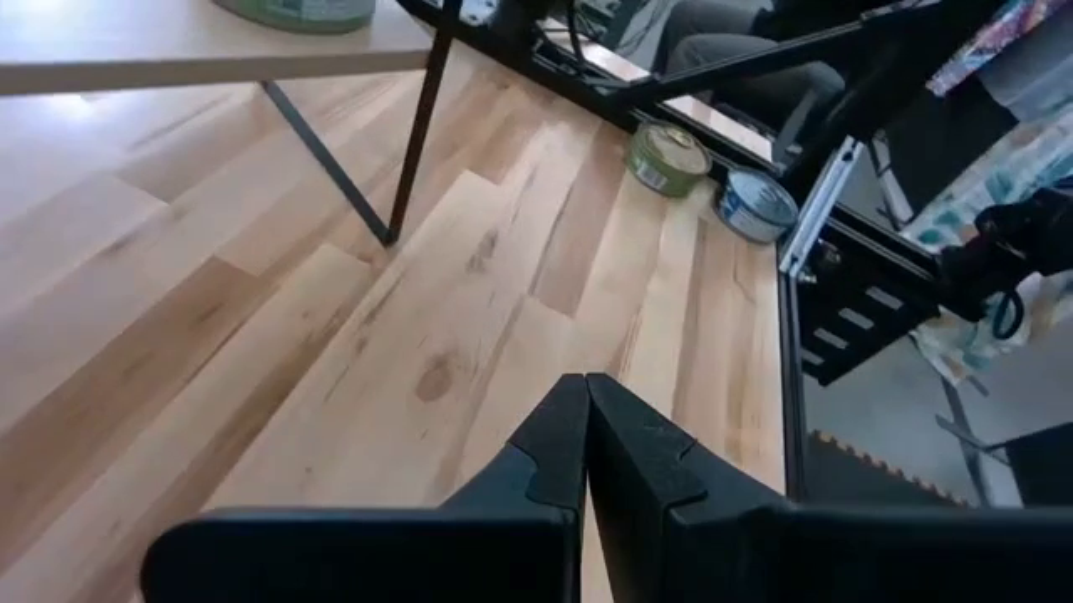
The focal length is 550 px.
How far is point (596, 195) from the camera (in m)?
0.515
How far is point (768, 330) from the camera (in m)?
0.487
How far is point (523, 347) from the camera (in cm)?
36.9
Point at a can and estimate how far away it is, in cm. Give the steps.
Pixel: (668, 161)
Opposite edges: (631, 141), (703, 177)
Size in pixels = √((703 − 631)² + (177 − 141)²) = 80 px
Actual size ≈ 8.3 cm
Depth = focal length × actual size / size in pixels = 550 × 8.3 / 80 = 57.1 cm
